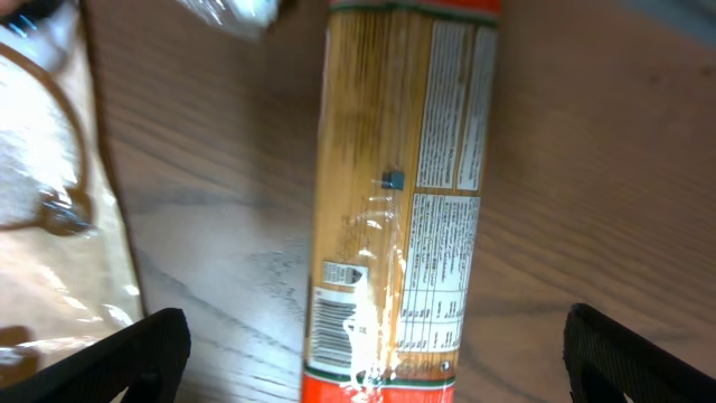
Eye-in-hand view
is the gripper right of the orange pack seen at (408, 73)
No

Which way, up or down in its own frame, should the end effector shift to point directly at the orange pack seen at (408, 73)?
Up

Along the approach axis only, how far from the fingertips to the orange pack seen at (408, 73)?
0.10 m

